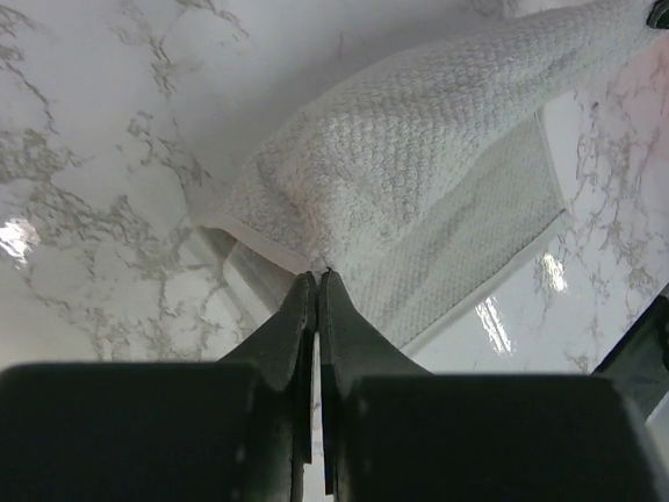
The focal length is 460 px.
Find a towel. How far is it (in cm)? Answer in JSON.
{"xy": [407, 183], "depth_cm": 17.2}
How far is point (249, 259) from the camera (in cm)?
22.8
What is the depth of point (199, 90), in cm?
20.6
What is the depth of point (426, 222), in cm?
28.1
